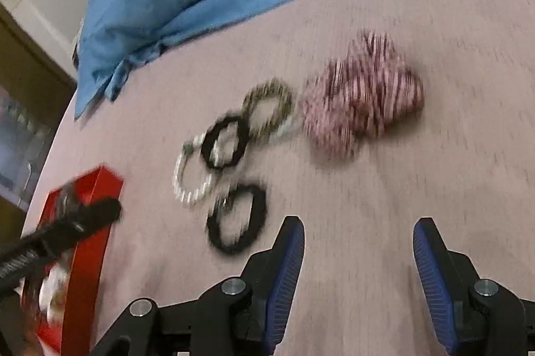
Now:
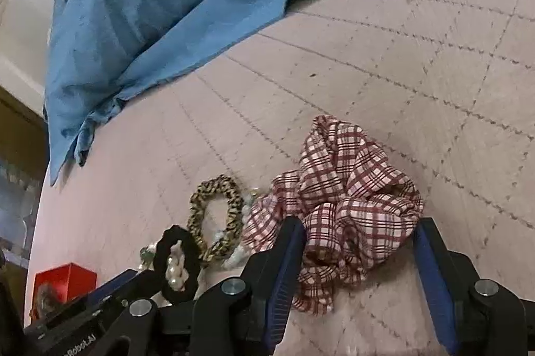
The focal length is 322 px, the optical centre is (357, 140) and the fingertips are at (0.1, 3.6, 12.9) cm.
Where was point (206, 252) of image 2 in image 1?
[255, 132]
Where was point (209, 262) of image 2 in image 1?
[258, 137]
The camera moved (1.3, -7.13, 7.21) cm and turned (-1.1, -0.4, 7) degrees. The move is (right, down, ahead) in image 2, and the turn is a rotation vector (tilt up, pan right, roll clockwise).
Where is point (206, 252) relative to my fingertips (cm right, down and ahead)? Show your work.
Same point in image 1: (255, 132)
Lens distortion: too large to triangulate
Depth ≈ 17.5 cm
Right of the camera ≈ -9.4 cm
Down from the camera ≈ 7.0 cm
Offset = (right, down, depth) - fingertips = (-9.4, 7.0, 17.5) - (0.1, 3.6, 12.9) = (-9.5, 3.4, 4.6) cm
Between the fingers? no
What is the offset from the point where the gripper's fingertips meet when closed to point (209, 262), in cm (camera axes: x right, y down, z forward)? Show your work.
Same point in image 1: (258, 137)
Lens distortion: too large to triangulate
Depth ≈ 17.2 cm
Right of the camera ≈ -9.1 cm
Down from the camera ≈ 7.5 cm
Offset = (right, down, depth) - fingertips = (-9.1, 7.5, 17.2) - (0.1, 3.6, 12.9) = (-9.2, 3.9, 4.3) cm
Between the fingers? no
